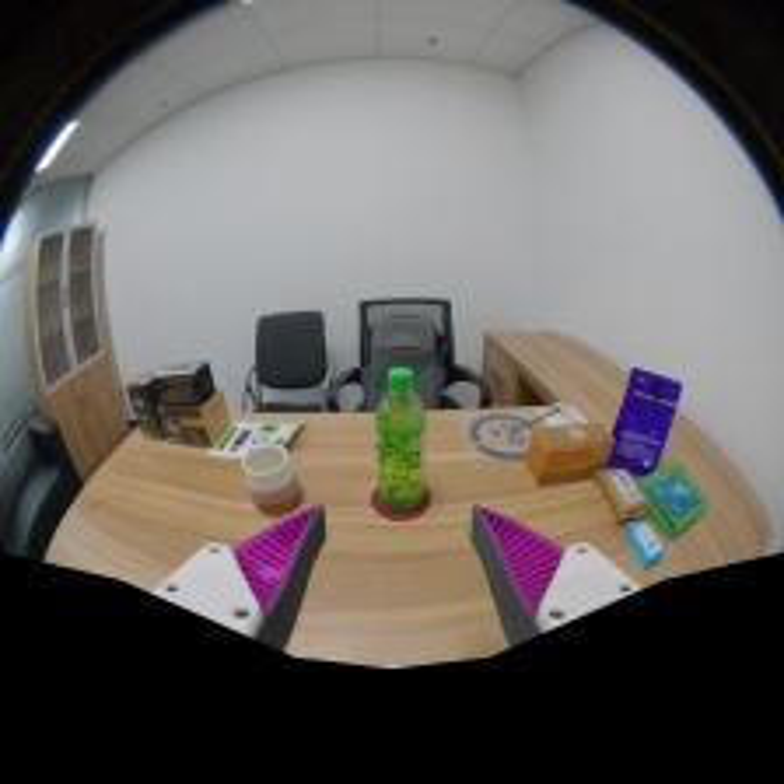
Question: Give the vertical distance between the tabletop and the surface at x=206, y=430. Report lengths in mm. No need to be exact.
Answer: 46

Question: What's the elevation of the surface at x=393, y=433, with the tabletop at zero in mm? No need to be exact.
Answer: 134

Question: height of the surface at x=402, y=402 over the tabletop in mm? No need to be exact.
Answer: 168

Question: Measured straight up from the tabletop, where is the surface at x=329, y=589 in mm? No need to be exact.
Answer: 0

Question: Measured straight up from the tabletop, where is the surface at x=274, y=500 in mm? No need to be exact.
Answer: 32

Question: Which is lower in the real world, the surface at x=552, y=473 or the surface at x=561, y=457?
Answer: surface at x=552, y=473

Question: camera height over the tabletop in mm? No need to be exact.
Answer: 337

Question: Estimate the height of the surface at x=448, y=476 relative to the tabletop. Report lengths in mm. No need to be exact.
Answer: 0

